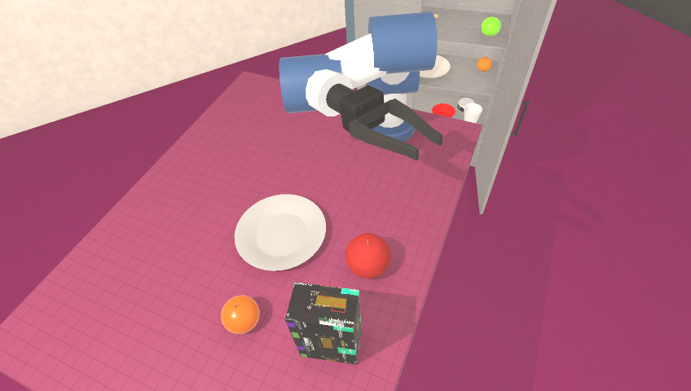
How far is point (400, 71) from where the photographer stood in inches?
29.11

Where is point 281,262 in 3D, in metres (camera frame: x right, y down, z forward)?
(-0.123, 0.129, 0.789)

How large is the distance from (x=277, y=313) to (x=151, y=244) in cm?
31.9

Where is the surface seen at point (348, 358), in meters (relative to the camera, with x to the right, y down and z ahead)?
(0.005, 0.259, 0.653)

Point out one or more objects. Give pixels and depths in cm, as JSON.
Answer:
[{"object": "box", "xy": [325, 322], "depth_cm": 56.0}, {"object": "plate", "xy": [279, 232], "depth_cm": 84.3}]

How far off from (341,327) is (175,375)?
1.067 ft

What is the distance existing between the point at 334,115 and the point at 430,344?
120.1 centimetres

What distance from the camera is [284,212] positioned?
874 millimetres

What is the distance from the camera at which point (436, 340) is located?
1.627 m

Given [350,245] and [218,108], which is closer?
[350,245]

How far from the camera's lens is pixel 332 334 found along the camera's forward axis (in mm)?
581

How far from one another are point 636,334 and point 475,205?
2.684 ft

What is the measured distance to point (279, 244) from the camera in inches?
32.47

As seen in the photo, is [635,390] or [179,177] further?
[635,390]

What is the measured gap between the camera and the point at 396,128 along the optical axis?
3.202 ft

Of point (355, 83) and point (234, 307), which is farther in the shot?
point (355, 83)

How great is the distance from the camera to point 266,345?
2.304 feet

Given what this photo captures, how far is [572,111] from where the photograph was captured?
242.3 cm
